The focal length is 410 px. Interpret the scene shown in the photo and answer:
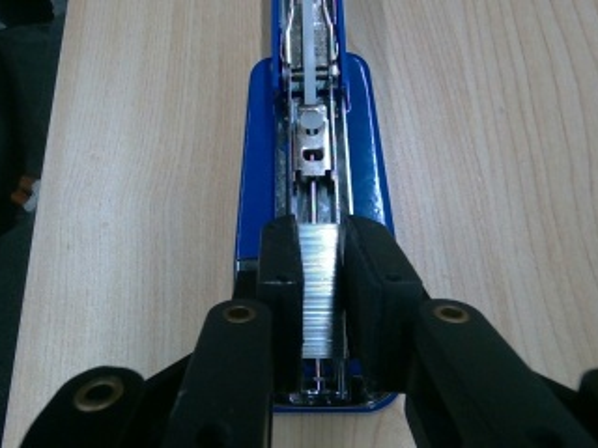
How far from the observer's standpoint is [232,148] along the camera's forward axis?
16.5 cm

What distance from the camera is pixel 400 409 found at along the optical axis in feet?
0.443

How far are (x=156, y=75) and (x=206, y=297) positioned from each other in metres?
0.102

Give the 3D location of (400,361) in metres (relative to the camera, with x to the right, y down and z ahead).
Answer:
(0.019, 0.026, 0.076)

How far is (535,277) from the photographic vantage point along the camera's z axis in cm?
14.5

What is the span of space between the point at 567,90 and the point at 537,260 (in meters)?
0.073

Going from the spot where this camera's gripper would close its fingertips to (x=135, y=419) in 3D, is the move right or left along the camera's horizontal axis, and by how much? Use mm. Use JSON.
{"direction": "left", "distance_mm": 27}

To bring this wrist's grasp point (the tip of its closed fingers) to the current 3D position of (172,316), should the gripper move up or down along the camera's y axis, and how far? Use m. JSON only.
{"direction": "down", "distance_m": 0.027}

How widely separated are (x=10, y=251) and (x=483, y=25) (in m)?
0.260

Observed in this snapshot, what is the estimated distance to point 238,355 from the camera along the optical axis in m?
0.060

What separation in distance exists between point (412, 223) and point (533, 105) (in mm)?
71

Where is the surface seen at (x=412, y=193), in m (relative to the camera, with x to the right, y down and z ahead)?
(0.043, -0.012, 0.156)

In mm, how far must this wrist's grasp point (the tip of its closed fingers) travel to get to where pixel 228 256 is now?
51

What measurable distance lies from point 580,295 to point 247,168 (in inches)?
4.94

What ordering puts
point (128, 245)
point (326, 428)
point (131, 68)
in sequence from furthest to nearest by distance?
point (131, 68) > point (128, 245) > point (326, 428)

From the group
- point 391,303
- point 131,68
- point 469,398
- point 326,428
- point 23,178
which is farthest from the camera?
point 23,178

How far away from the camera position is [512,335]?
0.460ft

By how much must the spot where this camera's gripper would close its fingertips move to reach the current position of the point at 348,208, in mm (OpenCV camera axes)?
(10, -11, 10)

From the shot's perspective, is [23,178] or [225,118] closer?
[225,118]

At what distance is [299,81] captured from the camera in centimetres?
13.7

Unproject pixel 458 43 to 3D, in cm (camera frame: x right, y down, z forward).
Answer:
(6.8, -7.7, 17.4)

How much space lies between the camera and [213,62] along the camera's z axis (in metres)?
0.177

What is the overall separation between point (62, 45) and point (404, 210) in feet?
0.563

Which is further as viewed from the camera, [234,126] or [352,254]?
[234,126]

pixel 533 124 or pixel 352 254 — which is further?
pixel 533 124

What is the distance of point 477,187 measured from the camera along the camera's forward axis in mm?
156

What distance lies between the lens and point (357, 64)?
0.160m
